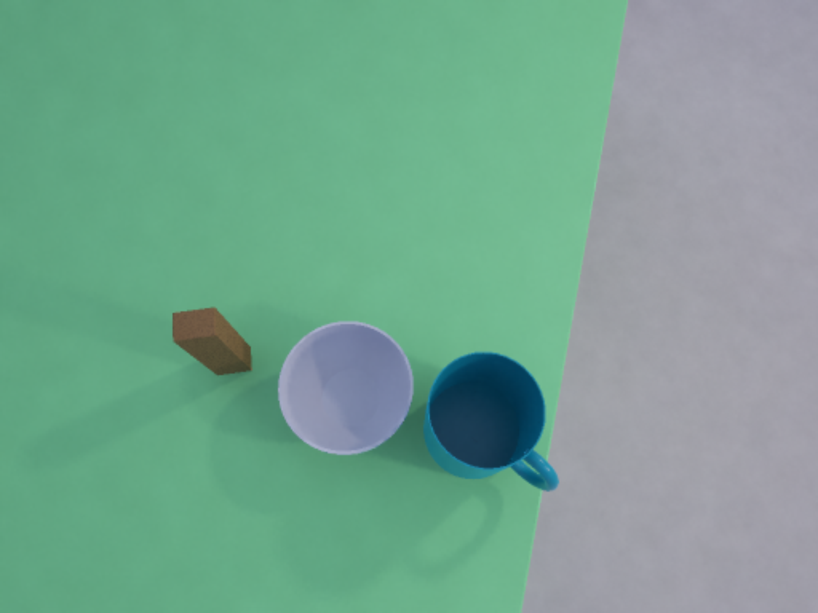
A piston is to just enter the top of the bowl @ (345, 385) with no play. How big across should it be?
9.9 cm.
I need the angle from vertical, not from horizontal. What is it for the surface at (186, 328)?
90°.
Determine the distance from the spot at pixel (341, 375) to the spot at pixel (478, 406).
11.9 cm.
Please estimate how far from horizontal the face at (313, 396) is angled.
41°.
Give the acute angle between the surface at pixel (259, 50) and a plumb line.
90°.
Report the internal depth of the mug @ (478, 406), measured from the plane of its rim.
9.3 cm.
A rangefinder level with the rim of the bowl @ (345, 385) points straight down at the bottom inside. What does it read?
4.8 cm.
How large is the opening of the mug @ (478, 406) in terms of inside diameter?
7.8 cm.
